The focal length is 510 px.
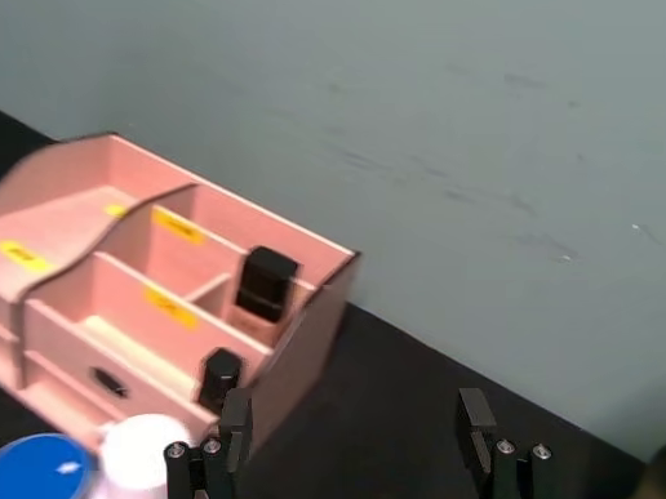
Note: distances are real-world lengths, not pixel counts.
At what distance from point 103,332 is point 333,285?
185mm

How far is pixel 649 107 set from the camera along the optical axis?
1.336 feet

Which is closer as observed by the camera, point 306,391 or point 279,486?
point 279,486

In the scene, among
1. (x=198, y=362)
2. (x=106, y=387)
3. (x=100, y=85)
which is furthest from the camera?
(x=100, y=85)

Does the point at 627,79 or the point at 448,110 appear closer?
the point at 627,79

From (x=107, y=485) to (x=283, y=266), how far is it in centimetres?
18.0

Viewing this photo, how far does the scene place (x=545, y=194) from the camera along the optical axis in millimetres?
467

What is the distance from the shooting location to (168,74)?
0.617 metres

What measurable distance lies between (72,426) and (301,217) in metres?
0.326

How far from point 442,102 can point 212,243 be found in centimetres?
25.3

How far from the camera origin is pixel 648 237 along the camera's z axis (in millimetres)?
441

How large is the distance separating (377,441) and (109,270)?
0.841 ft

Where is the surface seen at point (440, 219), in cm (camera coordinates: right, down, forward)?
(11.1, -3.1, 52.3)

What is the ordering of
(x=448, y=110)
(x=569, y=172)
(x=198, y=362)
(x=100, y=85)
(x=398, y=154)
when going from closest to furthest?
1. (x=198, y=362)
2. (x=569, y=172)
3. (x=448, y=110)
4. (x=398, y=154)
5. (x=100, y=85)

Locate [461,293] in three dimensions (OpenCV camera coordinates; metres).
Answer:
(0.137, 0.047, 0.542)

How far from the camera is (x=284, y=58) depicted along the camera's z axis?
1.772 feet

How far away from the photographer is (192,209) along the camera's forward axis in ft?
1.527

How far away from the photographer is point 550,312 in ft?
1.654

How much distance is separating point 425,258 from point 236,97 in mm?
283

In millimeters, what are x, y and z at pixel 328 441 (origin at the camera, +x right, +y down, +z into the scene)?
(-4, 157, 415)

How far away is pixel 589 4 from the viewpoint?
15.83 inches

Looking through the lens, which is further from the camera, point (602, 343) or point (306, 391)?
point (602, 343)

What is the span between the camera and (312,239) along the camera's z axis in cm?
42.2
